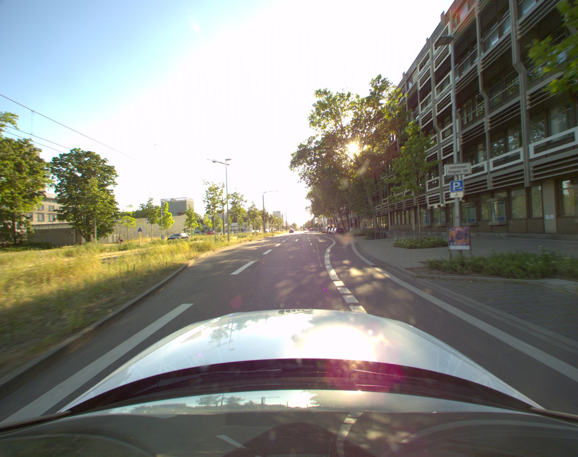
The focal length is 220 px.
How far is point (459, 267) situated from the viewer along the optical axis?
266 inches

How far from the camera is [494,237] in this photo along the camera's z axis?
618 inches

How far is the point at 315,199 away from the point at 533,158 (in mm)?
46459

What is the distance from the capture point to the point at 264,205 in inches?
1712

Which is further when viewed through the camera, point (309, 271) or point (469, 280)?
point (309, 271)

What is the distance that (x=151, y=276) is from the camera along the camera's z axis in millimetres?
6731

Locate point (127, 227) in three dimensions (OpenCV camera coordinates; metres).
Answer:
(-31.51, 0.13, 41.16)

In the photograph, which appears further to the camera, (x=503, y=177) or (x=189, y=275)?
(x=503, y=177)

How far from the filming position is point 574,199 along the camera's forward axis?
11269 mm

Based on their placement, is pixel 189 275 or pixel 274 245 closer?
pixel 189 275

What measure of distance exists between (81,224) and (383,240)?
4605 centimetres

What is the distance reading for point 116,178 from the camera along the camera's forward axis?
129 feet

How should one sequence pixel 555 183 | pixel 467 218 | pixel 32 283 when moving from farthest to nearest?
pixel 467 218
pixel 555 183
pixel 32 283

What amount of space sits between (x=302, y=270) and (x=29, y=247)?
40.8 m

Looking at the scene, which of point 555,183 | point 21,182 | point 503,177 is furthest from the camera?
point 21,182

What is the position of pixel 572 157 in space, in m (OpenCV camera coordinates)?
(13.53, -3.32, 10.46)

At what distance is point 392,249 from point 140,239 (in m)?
49.5

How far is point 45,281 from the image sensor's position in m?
6.22

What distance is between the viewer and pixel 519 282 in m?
5.28

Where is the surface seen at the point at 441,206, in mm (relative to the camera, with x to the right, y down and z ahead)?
(15346, -2150, 22305)

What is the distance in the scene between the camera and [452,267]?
21.7 ft

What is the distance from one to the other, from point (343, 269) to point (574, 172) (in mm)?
13691

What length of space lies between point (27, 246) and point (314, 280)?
44.3 metres
